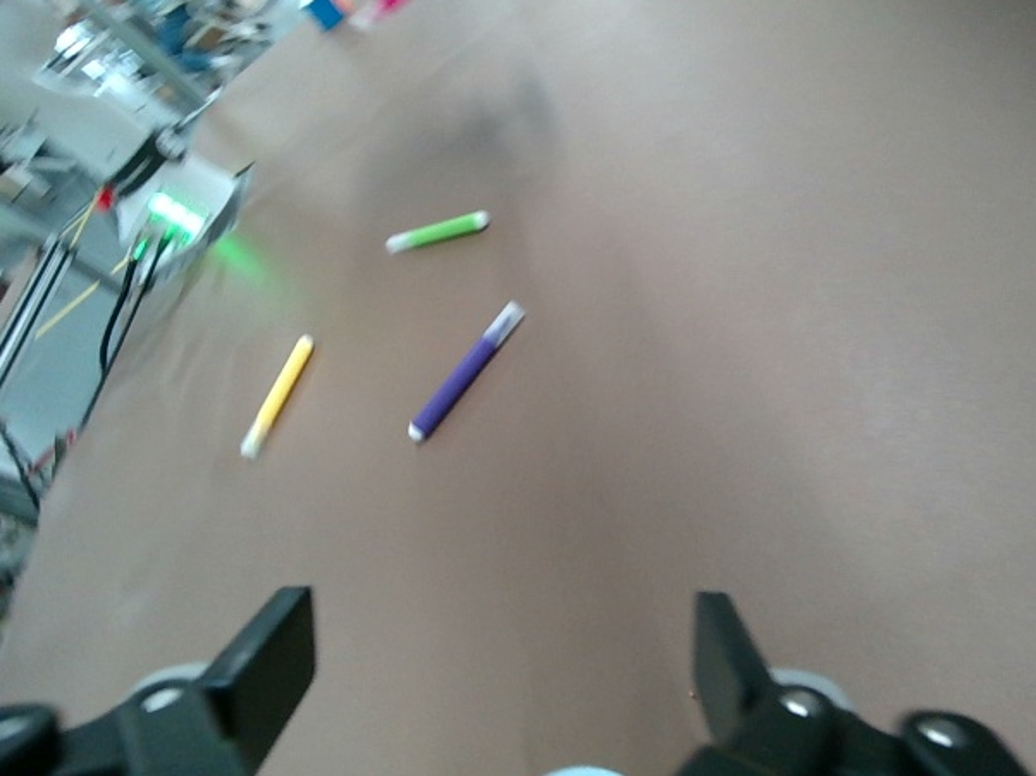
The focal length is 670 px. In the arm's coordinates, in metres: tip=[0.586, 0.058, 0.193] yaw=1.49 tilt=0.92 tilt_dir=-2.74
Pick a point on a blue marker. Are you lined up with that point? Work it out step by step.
Blue marker: at (494, 336)
Where the gripper would land, going straight down: (761, 725)
Offset right in the picture ≈ -0.153 m
Offset up in the picture ≈ 0.294 m
Picture right, in the arm's axes = (cos(yaw), sin(yaw)) = (cos(1.49), sin(1.49)) = (0.081, 0.997)
Picture up, in the arm's axes = (-sin(yaw), cos(yaw)) = (-0.997, 0.081)
Move = offset right × picture right + offset up × picture up = -0.153 × (0.081, 0.997) + 0.294 × (-0.997, 0.081) = (-0.306, -0.129) m
Goal = tip + move = (0.586, 0.058) + (-0.306, -0.129) = (0.280, -0.071) m
Distance to move = √((-0.306)² + (-0.129)²) = 0.332 m
Lined up (within 0.02 m)? 0.332 ≥ 0.02, so no
